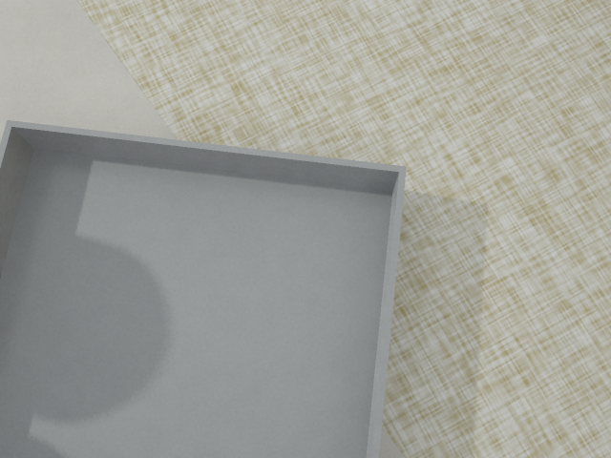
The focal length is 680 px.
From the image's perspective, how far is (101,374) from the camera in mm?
296

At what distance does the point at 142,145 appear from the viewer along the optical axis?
0.304 m

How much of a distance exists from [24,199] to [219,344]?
11.7 cm

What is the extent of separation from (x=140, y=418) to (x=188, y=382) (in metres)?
0.025

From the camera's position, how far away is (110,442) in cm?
28.8

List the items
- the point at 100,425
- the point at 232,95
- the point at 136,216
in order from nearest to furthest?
1. the point at 100,425
2. the point at 136,216
3. the point at 232,95

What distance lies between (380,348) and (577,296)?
0.098 m

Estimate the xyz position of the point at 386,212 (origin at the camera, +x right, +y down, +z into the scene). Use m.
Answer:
(0.038, -0.008, 0.316)

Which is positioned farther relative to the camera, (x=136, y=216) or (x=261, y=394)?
(x=136, y=216)

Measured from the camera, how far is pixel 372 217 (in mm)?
315

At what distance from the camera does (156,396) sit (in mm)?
293

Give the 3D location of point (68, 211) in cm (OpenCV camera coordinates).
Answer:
(-11.2, -0.8, 31.8)

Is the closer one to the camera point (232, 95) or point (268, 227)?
point (268, 227)

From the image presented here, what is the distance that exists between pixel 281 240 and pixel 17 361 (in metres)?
0.128

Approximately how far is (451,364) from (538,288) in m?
0.054

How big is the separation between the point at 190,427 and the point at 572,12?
10.94 inches

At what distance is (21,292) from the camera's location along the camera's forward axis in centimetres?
30.7

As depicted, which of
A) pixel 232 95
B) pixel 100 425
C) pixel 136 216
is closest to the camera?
pixel 100 425

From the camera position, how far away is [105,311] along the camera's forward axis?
304 millimetres

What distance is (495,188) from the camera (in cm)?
32.2

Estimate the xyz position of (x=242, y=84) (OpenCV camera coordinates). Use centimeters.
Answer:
(-3.2, -7.3, 33.9)

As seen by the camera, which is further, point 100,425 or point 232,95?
point 232,95

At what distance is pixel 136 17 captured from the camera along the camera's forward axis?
35.1cm
